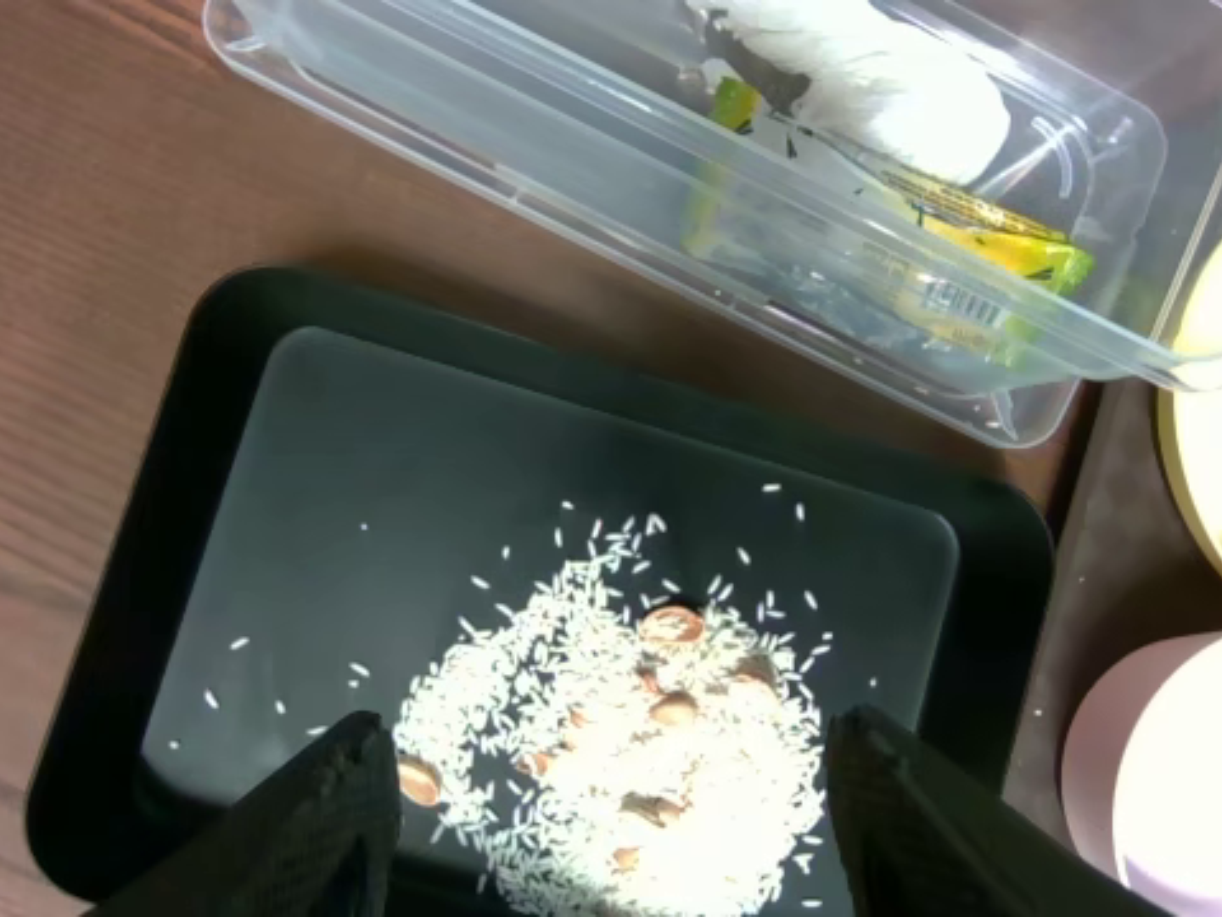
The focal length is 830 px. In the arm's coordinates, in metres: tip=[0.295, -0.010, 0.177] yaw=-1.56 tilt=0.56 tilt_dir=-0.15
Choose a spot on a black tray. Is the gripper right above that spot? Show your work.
Black tray: at (380, 436)
Spot straight below the gripper: (545, 612)
Error right in the image ≈ -0.056 m
Error up in the image ≈ 0.059 m
Image right, in the arm's axes = (cos(yaw), sin(yaw)) = (cos(-1.56), sin(-1.56)) = (0.011, -1.000)
Image up, in the arm's axes = (-sin(yaw), cos(yaw)) = (1.000, 0.011)
Move = error right · image right + error up · image up = -0.056 · (0.011, -1.000) + 0.059 · (1.000, 0.011) = (0.058, 0.057) m
Goal = tip + move = (0.295, -0.010) + (0.058, 0.057) = (0.353, 0.047) m
Length of the move = √(0.058² + 0.057²) = 0.081 m
Lined up (within 0.02 m)? 0.081 ≥ 0.02, so no
